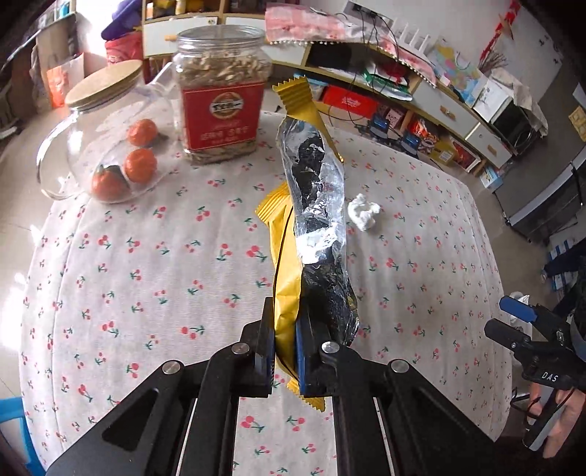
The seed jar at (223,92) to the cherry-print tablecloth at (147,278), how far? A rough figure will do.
18 cm
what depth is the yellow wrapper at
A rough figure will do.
10 cm
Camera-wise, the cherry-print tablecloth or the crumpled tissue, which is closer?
the cherry-print tablecloth
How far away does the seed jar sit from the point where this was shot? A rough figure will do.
16 cm
